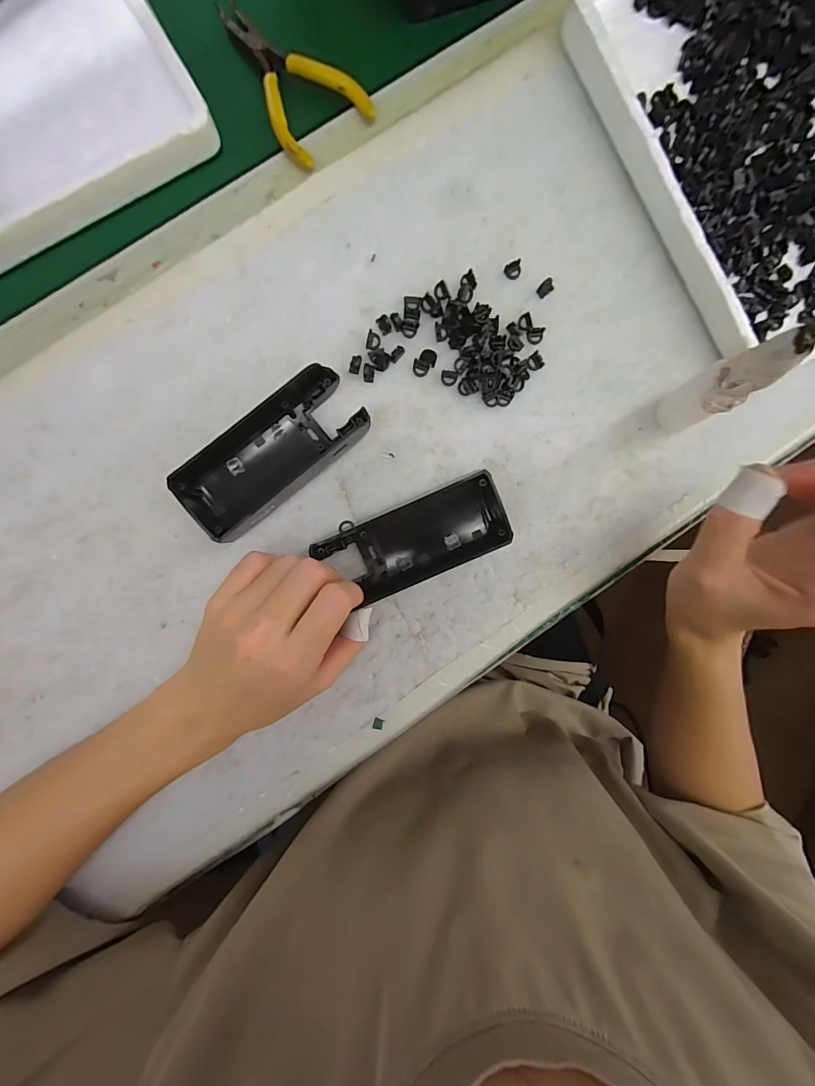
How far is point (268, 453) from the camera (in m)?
0.208
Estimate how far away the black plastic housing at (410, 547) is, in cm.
22.7
